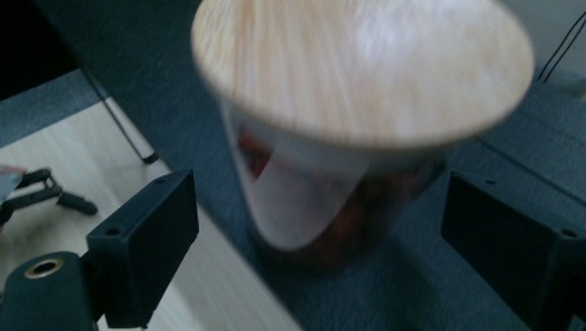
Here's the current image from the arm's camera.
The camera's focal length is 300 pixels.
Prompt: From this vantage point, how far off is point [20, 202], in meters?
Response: roughly 0.310 metres

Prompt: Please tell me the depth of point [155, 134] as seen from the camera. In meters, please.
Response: roughly 0.160 metres

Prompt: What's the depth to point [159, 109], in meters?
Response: roughly 0.171 metres

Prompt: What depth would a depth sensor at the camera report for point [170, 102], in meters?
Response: roughly 0.174 metres

